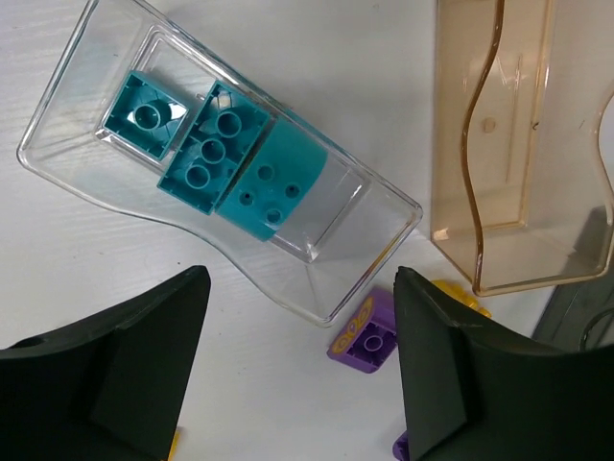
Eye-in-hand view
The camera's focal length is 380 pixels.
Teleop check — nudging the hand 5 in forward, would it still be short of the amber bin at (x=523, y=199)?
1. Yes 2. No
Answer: 2
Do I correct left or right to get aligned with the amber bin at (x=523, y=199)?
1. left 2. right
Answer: 2
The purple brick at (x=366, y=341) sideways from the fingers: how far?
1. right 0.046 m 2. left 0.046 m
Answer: 1
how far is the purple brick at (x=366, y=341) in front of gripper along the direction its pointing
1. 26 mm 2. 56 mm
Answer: 1
